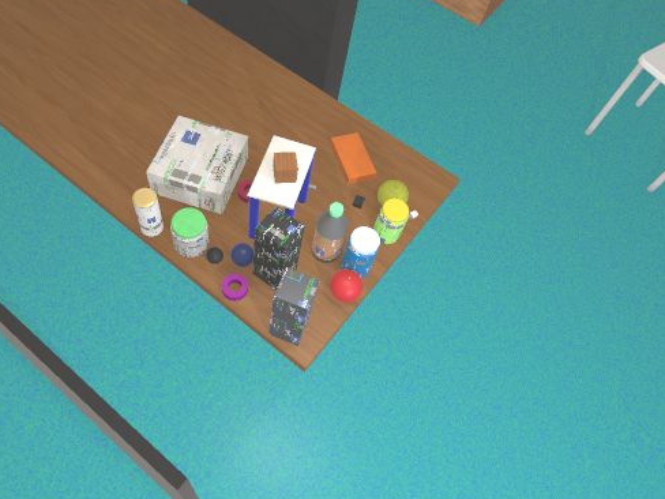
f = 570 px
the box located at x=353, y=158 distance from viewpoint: 1.50 m
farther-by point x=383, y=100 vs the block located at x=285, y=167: 1.51 m
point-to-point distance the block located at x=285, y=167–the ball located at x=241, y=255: 0.24 m
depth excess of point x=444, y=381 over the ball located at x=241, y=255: 0.78 m
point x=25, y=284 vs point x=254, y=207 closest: point x=254, y=207
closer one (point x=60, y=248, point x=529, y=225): point x=60, y=248
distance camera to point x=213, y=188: 1.32 m
